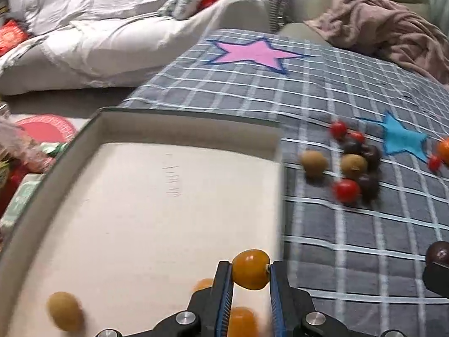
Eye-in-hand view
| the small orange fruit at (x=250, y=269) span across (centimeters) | 1.7 |
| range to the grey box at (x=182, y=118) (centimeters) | 25.2 |
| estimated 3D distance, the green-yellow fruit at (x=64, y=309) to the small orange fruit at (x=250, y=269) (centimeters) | 12.7 |
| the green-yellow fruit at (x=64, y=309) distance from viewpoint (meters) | 0.123 |
